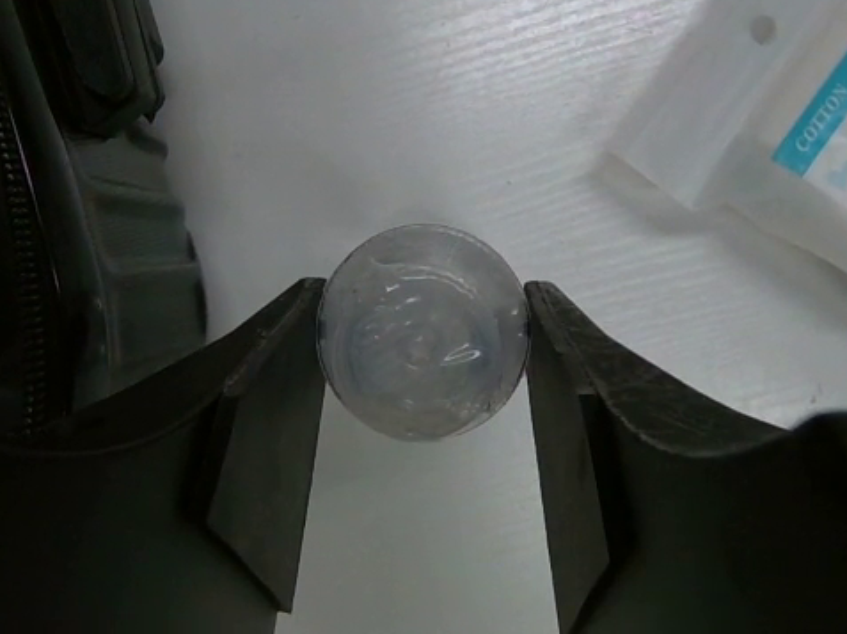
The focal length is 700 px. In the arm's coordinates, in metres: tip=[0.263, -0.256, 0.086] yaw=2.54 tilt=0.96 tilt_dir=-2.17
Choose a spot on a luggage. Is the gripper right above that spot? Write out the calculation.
Luggage: at (43, 286)
Going straight down, the gripper lands at: (425, 293)
Error right in the picture ≈ -0.064 m
Error up in the picture ≈ 0.002 m
Picture right, in the arm's axes = (cos(yaw), sin(yaw)) = (cos(2.54), sin(2.54)) = (-0.824, 0.566)
Picture up, in the arm's axes = (-sin(yaw), cos(yaw)) = (-0.566, -0.824)
Move = error right × picture right + error up × picture up = -0.064 × (-0.824, 0.566) + 0.002 × (-0.566, -0.824) = (0.052, -0.038) m
Target = tip + move = (0.263, -0.256) + (0.052, -0.038) = (0.315, -0.294) m
Distance to move = √(0.052² + (-0.038)²) = 0.064 m
Lined up (within 0.02 m)? 0.064 ≥ 0.02, so no
